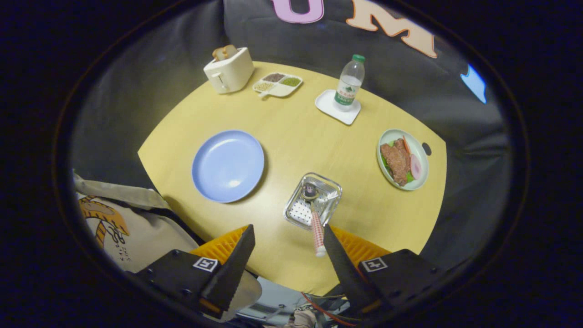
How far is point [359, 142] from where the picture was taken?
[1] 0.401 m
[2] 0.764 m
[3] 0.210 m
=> [1] 0.401 m
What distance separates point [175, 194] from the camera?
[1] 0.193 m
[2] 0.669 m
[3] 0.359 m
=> [3] 0.359 m
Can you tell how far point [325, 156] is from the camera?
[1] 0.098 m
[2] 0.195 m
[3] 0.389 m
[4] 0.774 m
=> [3] 0.389 m
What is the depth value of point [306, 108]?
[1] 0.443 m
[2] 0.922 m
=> [1] 0.443 m
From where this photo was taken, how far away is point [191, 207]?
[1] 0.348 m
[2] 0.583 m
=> [1] 0.348 m
